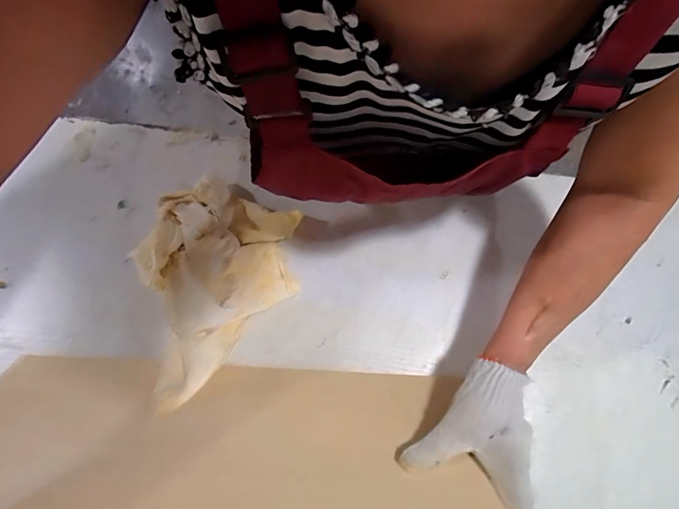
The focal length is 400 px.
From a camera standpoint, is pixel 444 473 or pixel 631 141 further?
pixel 444 473

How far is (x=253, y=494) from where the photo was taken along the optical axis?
13.27 inches

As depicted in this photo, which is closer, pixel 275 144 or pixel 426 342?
pixel 275 144

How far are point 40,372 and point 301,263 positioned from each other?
0.988 ft

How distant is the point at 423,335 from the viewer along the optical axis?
45.0 centimetres

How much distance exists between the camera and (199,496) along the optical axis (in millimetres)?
333

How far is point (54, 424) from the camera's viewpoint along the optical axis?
1.241 feet

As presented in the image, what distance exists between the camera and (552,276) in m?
0.352

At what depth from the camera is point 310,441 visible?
0.373 m

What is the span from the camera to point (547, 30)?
0.208m

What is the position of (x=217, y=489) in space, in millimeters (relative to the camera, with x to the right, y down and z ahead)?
(-102, 197, 339)

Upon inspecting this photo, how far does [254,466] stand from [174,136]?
0.413 meters

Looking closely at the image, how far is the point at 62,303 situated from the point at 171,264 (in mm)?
169

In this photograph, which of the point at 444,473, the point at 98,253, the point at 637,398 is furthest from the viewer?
the point at 98,253

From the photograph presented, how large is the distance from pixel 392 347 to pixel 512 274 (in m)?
0.163

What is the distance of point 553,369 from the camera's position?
0.432 m

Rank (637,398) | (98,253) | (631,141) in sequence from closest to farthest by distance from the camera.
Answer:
(631,141)
(637,398)
(98,253)

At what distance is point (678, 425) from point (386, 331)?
1.026ft

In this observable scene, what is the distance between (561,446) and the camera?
411mm

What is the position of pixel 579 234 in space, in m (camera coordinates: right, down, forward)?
(0.204, -0.017, 0.344)

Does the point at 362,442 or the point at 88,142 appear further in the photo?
the point at 88,142

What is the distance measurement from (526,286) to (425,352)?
0.437 feet

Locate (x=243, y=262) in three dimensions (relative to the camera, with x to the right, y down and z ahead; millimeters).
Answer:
(-107, 9, 451)
